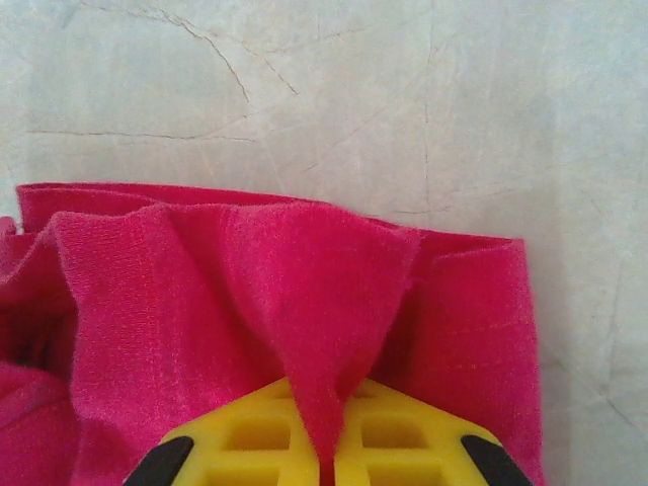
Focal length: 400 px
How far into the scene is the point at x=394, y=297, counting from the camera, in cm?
Estimated at 8.4 centimetres.
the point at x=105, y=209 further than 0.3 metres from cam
no
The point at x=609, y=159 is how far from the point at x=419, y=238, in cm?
I'd say 4.2 centimetres.
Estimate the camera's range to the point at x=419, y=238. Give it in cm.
Around 8.9 centimetres.
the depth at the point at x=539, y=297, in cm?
Roughly 8.8 centimetres from the viewpoint.
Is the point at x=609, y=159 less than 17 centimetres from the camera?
yes
